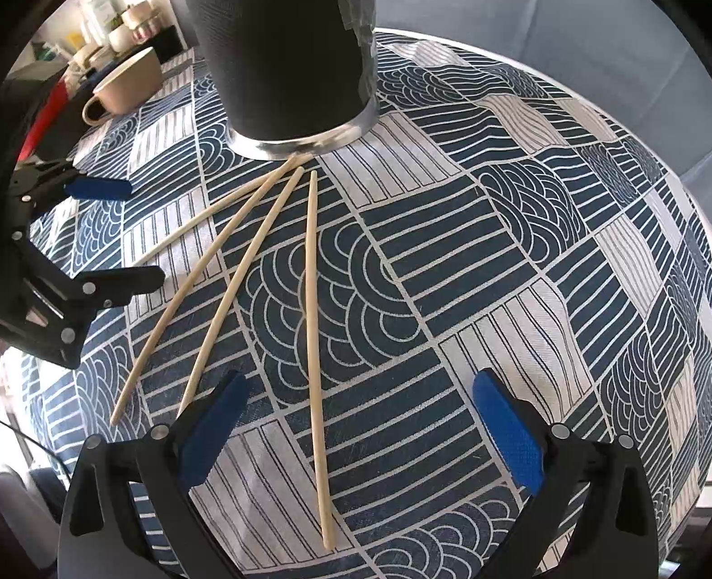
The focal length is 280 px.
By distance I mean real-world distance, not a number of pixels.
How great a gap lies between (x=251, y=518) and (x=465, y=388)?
4.70 inches

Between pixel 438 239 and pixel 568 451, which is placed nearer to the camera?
pixel 568 451

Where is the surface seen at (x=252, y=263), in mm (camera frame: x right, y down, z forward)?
(-53, -13, 135)

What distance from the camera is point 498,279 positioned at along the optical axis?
130mm

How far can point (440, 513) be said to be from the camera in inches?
3.59

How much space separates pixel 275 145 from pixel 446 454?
196 millimetres

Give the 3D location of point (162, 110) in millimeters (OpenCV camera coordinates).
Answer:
(-218, -204, 207)

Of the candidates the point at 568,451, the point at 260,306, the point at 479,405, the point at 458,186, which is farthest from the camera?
the point at 458,186

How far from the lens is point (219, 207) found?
0.485ft

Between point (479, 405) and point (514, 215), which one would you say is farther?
point (514, 215)

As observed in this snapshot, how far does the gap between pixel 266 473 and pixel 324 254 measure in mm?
109

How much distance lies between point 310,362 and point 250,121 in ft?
0.48

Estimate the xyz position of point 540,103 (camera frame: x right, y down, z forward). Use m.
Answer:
(0.199, -0.203, 0.199)

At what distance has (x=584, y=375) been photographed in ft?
0.36

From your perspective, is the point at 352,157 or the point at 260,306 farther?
the point at 352,157

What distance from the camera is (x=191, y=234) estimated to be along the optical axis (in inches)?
5.64

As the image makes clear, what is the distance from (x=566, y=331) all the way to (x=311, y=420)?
0.456 ft

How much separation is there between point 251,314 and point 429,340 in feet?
0.28

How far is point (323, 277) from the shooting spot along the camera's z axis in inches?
5.18

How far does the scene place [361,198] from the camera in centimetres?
14.7

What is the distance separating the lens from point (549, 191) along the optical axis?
0.15 meters

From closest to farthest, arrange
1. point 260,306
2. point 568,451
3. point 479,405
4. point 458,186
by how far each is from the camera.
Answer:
point 568,451 → point 479,405 → point 260,306 → point 458,186

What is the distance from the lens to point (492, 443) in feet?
0.33
